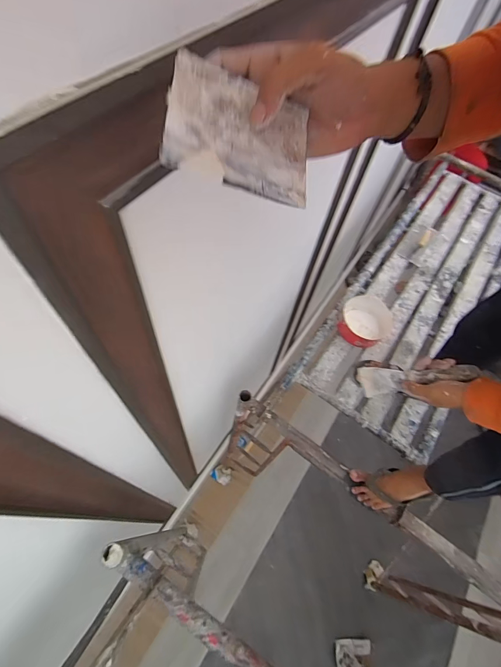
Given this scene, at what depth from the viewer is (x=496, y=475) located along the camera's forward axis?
0.64 m

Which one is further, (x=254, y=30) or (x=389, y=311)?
(x=389, y=311)

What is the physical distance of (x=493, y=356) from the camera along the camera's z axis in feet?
2.43

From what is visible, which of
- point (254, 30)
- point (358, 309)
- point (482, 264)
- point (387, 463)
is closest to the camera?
point (254, 30)

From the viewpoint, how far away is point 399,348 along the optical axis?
123.5 centimetres

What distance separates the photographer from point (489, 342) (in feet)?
2.40

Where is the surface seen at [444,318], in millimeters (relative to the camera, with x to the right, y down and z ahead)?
(748, -60, 1310)

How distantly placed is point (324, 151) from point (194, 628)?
807mm

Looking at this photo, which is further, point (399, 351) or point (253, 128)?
point (399, 351)

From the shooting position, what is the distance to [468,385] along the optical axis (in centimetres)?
54.9

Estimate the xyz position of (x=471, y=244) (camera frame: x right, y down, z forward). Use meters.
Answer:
(0.997, -0.402, 1.529)

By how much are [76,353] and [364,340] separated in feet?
3.33

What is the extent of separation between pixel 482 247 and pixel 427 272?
0.36 meters

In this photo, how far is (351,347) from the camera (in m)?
1.21

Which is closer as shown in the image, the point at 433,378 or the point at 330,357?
the point at 433,378

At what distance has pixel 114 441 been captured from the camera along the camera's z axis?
651 millimetres

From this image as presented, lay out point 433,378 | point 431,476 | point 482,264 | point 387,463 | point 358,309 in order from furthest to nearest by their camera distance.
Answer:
point 387,463 → point 482,264 → point 358,309 → point 431,476 → point 433,378

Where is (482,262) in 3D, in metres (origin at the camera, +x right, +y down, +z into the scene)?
(1.018, -0.311, 1.486)

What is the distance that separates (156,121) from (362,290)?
1.16m

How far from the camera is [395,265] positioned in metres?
1.43

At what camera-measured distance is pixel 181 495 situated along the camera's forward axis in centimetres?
211.6

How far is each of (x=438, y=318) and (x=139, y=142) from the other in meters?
1.30

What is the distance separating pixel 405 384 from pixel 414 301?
2.762ft
